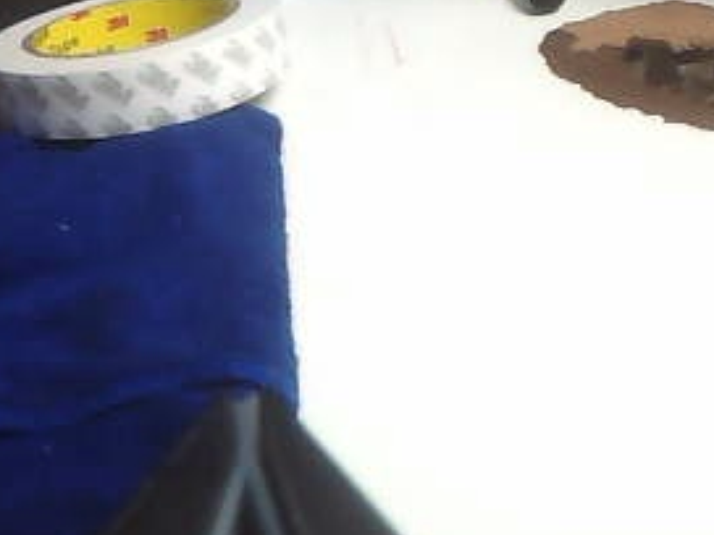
Distance from camera: which is greater, the tape roll seen at (132, 53) or point (103, 394)? -> The tape roll seen at (132, 53)
Order point (626, 271) and point (6, 494) by distance to the camera: which is closest? -> Point (6, 494)
How far back from point (253, 512) is point (618, 93) along the optical axis? -> 345 millimetres
